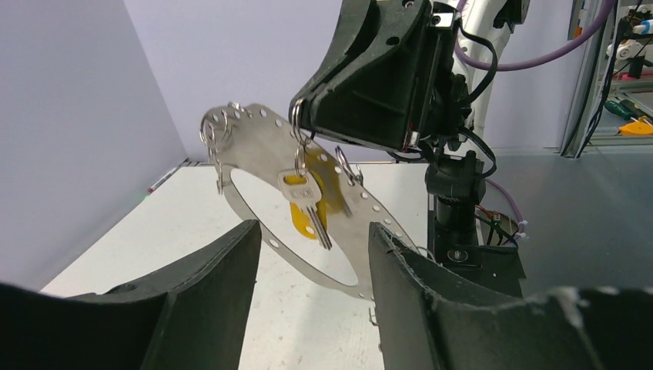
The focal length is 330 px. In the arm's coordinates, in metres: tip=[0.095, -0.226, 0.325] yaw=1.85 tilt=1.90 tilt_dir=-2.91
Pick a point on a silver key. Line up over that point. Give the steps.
Silver key: pixel (308, 196)
Going straight down, the gripper lands: below the image
Offset right in the image: about -0.004 m
Offset up in the image: about 0.030 m
Image right, in the arm's axes = (cos(yaw), sin(yaw)) = (cos(1.85), sin(1.85)) = (-0.276, 0.961)
Image up, in the arm's axes = (-sin(yaw), cos(yaw)) = (-0.961, -0.276)
Move = offset right * image right + offset up * image up = -0.004 * (-0.276, 0.961) + 0.030 * (-0.961, -0.276) = (-0.028, -0.012) m
New position = tip + move = (0.095, -0.226) + (-0.028, -0.012) = (0.067, -0.238) m
Length of the move = sqrt((-0.028)^2 + (-0.012)^2) = 0.030 m
Lined up to begin with (within 0.02 m)? 0.030 >= 0.02, so no
